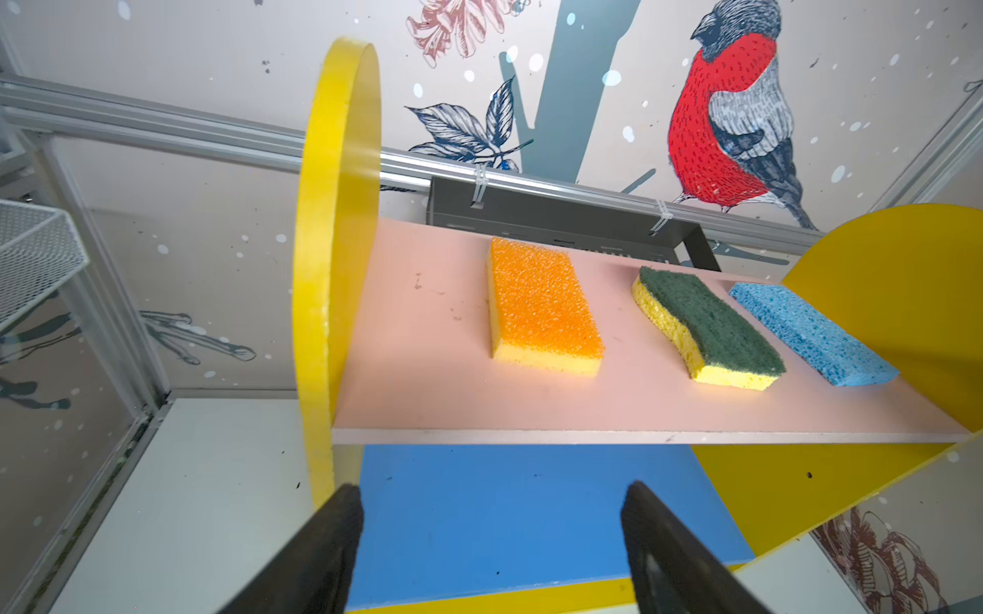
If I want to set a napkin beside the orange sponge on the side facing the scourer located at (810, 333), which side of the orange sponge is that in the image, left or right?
right

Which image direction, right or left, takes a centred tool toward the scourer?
right

